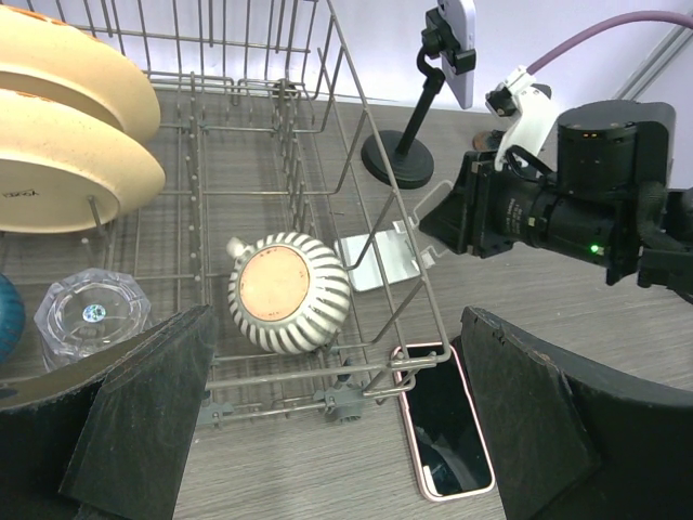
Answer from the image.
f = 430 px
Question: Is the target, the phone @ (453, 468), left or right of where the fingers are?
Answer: right

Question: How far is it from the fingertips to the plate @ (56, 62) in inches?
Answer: 12.3

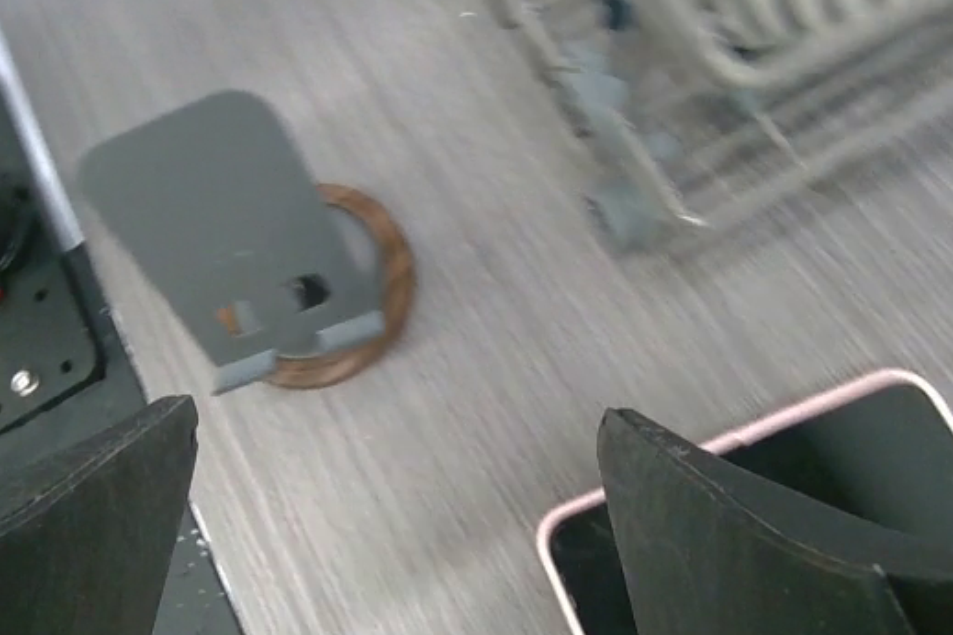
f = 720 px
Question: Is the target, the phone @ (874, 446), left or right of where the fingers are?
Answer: right

